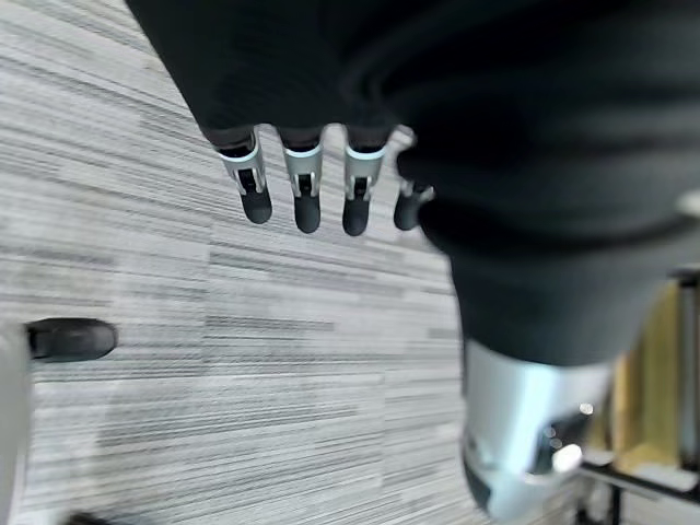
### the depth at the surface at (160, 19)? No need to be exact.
approximately 6 centimeters

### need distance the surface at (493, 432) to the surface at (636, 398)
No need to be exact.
approximately 116 centimeters

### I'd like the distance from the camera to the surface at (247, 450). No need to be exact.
approximately 64 centimeters

